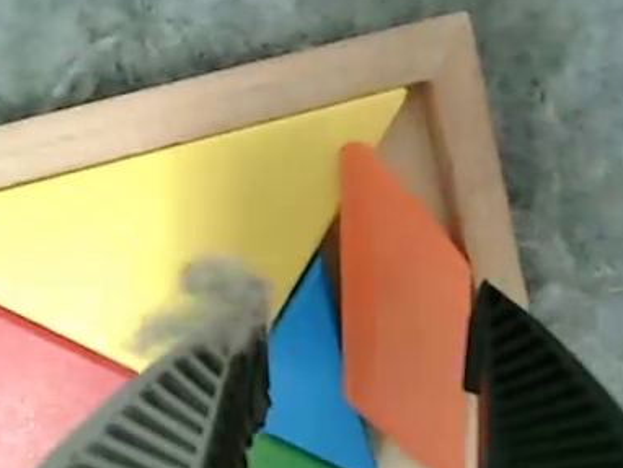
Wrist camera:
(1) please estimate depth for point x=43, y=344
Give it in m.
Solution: 0.125
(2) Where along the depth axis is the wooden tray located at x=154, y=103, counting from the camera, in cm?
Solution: 12.1
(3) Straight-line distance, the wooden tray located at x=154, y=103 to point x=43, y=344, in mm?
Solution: 44
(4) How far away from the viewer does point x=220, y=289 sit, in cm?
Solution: 12.9
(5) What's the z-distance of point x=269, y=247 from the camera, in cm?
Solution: 12.8
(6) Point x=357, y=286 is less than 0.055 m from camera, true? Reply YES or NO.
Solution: NO
